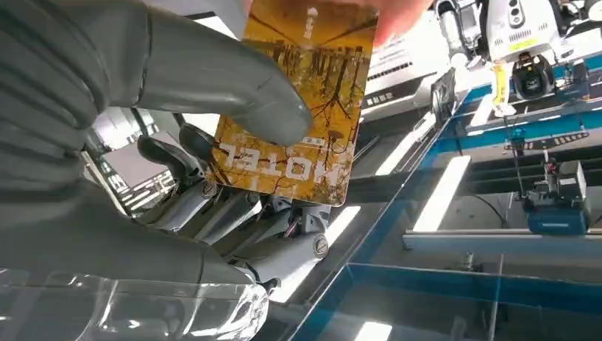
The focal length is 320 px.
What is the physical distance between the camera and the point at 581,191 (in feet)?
5.146

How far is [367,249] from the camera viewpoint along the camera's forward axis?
259.2 centimetres

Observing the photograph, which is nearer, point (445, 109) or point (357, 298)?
point (357, 298)

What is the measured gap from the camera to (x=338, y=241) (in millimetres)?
3112

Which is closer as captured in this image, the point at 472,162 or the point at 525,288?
the point at 525,288

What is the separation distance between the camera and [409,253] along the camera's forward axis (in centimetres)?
253.3

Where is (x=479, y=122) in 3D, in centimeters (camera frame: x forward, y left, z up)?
(410.2, -231.6, 62.1)

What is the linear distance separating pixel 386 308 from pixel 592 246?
1273mm

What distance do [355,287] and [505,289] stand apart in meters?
0.996

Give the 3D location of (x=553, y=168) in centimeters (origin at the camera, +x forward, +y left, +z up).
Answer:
(170.2, -136.8, 1.2)

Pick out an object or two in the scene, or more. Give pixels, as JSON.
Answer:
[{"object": "yellow-brown card", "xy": [321, 69]}]

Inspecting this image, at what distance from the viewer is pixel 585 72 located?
294.3 centimetres

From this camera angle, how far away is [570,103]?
297.6 centimetres

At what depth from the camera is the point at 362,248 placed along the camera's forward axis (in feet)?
8.388

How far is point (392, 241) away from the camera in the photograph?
272.5 centimetres

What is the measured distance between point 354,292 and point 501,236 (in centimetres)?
108.6

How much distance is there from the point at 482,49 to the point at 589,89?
2.121 metres

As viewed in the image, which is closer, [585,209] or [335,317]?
[585,209]
